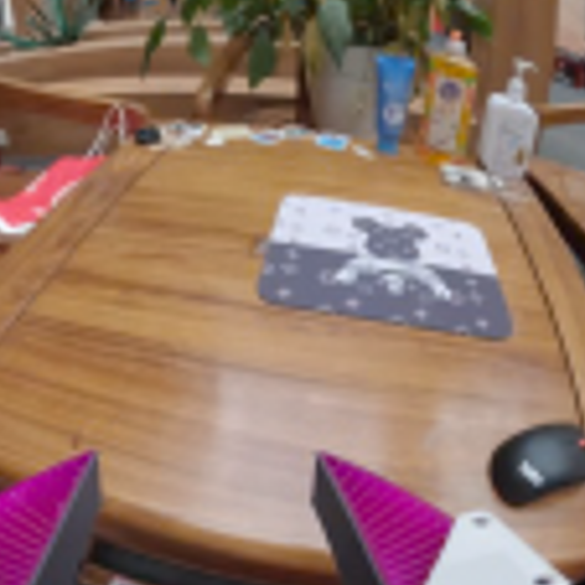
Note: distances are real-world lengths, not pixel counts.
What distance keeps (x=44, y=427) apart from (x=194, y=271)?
21.0 cm

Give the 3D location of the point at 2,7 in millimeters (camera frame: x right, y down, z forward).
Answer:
(-3526, -3794, 4086)

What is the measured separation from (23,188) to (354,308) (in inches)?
36.46

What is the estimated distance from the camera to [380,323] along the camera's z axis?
0.400m

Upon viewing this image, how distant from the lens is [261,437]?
301 mm

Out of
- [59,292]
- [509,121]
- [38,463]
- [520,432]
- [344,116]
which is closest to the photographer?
[38,463]

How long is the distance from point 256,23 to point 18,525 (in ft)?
4.002

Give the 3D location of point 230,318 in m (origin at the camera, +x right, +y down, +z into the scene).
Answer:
(-0.053, 0.022, 0.389)

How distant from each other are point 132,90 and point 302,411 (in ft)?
5.993

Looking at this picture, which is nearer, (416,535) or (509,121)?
(416,535)

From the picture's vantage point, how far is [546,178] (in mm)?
1157

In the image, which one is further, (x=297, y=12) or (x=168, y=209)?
(x=297, y=12)

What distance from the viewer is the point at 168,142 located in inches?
27.14

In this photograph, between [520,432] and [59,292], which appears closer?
[520,432]

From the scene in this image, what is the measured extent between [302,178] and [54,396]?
434mm

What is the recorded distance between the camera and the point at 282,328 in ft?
1.261

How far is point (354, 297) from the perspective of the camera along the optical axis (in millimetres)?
420

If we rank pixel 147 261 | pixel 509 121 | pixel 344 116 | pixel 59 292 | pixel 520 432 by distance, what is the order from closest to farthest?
pixel 520 432
pixel 59 292
pixel 147 261
pixel 509 121
pixel 344 116

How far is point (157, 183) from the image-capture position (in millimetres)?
576

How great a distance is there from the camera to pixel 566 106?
3.978 ft

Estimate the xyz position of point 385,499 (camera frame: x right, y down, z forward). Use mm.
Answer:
(31, 62, 126)

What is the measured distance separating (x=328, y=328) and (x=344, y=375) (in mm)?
52

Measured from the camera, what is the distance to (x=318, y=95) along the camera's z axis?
1117mm
